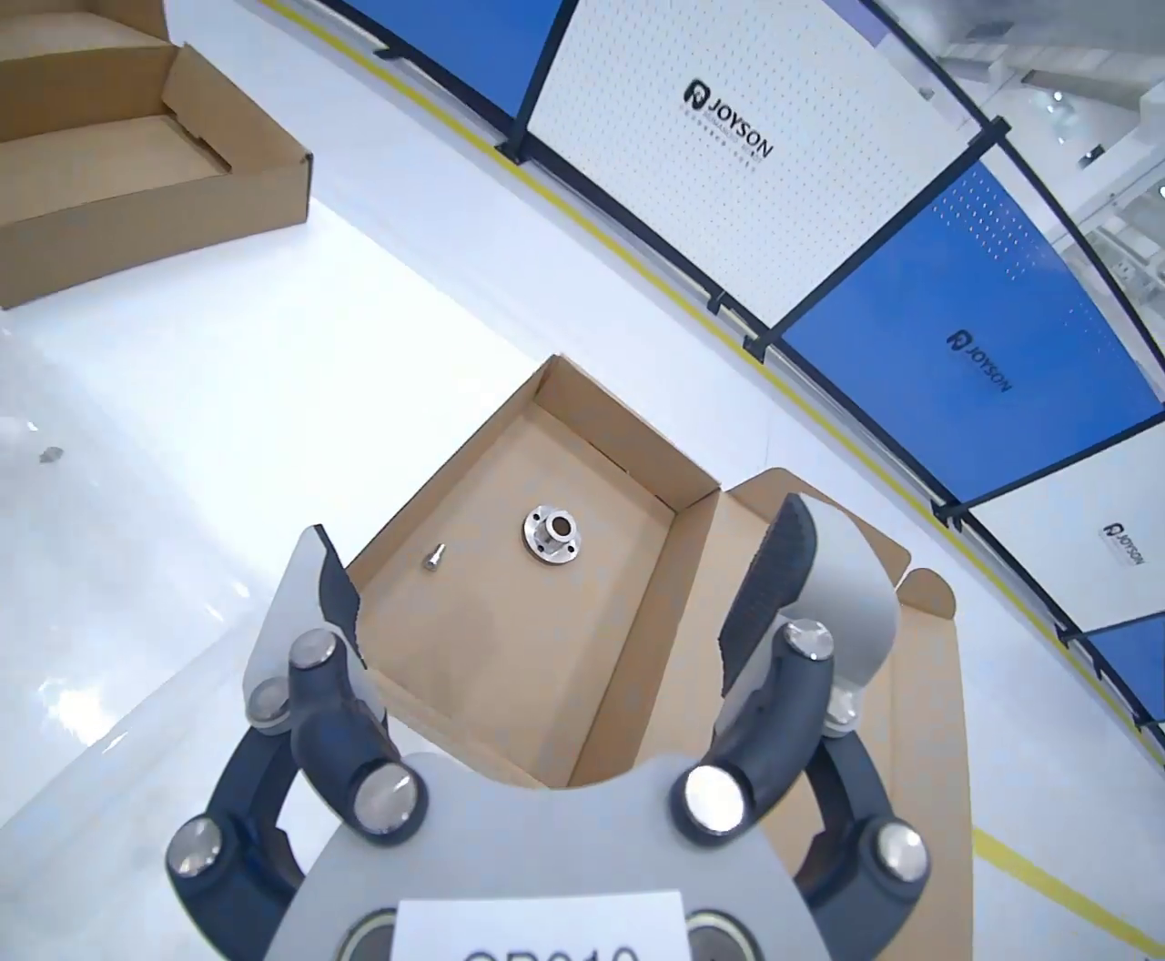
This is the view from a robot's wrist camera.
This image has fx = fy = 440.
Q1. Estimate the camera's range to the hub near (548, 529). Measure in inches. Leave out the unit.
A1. 14.3

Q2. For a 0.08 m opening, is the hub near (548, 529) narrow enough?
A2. yes

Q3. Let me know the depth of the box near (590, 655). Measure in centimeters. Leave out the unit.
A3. 34.5

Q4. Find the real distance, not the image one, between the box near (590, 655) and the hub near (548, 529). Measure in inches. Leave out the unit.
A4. 4.1

